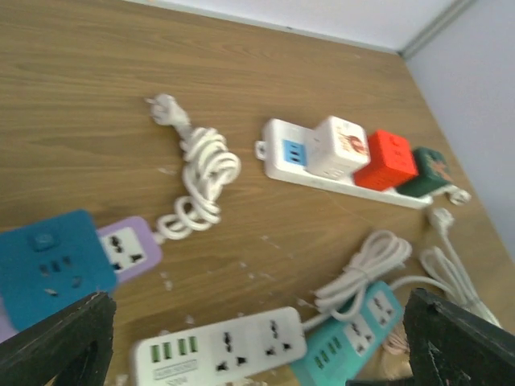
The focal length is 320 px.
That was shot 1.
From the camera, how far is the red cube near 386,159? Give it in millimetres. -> 403
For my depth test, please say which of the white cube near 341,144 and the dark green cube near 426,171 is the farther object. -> dark green cube
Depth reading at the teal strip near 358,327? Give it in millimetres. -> 351
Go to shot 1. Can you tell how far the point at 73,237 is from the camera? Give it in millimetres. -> 202
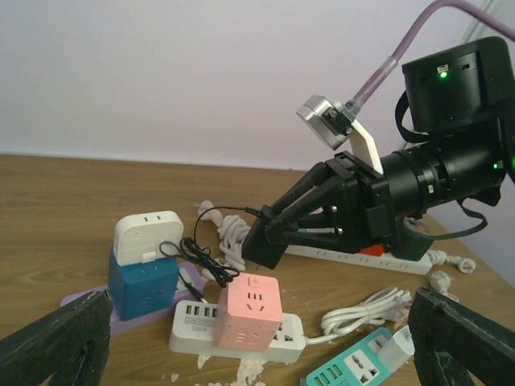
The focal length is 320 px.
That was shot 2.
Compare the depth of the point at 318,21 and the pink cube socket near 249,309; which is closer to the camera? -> pink cube socket near 249,309
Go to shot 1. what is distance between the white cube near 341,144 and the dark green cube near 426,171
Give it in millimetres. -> 158
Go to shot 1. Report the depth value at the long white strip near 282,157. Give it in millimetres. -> 400
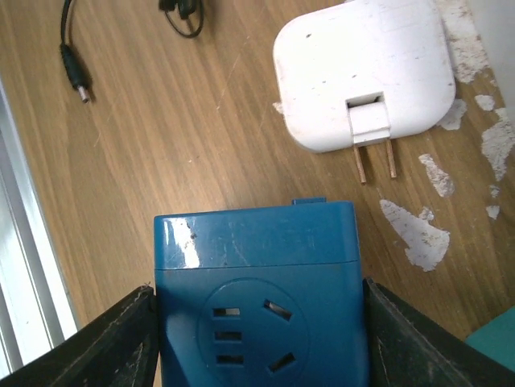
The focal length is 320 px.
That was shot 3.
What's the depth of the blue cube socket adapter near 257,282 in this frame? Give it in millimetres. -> 85
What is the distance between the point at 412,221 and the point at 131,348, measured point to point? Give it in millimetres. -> 114
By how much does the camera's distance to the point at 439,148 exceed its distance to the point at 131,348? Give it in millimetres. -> 65
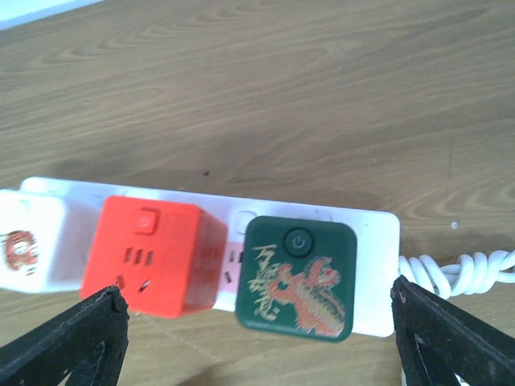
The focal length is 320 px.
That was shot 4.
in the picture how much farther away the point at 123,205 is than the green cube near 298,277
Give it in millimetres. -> 26
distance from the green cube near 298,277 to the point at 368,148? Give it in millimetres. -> 145
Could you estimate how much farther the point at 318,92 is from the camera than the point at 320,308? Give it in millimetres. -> 128
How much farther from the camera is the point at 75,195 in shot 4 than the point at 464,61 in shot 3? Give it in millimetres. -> 119
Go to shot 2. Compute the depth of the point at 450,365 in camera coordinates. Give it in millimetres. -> 80
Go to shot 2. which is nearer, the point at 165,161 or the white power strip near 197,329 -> white power strip near 197,329
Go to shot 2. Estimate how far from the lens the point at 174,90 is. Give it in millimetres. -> 621
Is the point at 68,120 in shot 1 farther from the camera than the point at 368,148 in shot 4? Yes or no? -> yes
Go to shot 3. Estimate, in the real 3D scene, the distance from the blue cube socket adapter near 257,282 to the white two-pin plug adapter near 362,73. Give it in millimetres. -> 91
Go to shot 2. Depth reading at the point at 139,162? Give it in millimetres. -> 651
